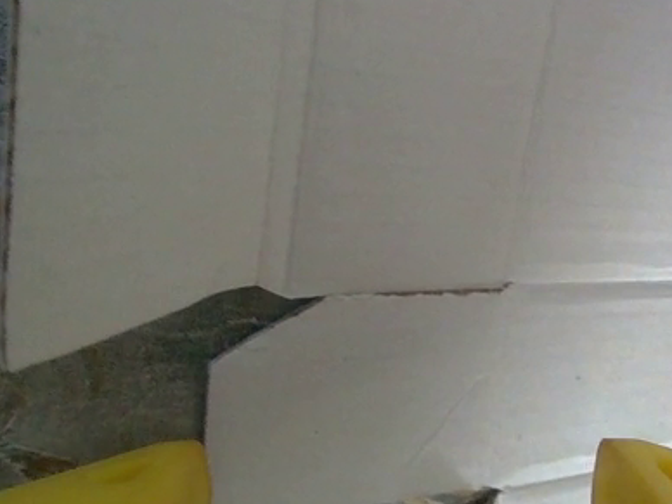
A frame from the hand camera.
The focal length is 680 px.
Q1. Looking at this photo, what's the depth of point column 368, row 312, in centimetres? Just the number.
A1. 10.8

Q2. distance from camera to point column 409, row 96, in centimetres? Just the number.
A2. 10.3

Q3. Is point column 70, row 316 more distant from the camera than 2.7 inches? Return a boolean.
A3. true

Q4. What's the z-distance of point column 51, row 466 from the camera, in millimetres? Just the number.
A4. 94

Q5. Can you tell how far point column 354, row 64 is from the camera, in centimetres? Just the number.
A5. 9.9

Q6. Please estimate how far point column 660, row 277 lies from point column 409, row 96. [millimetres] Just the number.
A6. 68

